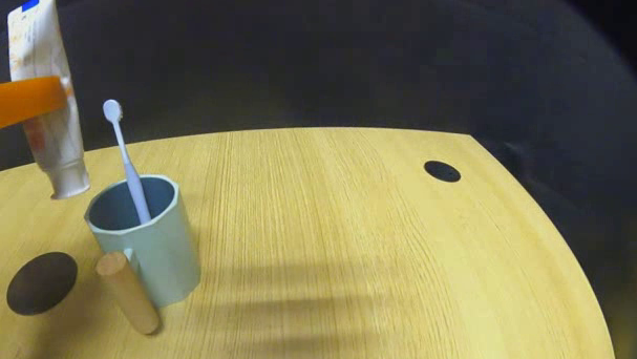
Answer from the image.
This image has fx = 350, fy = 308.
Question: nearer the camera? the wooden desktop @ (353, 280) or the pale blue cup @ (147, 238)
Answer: the pale blue cup

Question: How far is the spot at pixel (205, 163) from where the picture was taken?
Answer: about 45.3 cm

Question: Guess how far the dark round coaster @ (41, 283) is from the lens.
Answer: about 23.3 cm

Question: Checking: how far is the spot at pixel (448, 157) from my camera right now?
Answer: about 50.6 cm

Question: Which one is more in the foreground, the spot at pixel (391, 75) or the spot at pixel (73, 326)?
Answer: the spot at pixel (73, 326)

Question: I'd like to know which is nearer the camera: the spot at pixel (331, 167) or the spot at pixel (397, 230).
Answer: the spot at pixel (397, 230)

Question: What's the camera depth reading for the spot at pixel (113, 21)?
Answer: about 37.2 cm

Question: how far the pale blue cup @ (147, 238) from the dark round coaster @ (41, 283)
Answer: about 17.5 cm

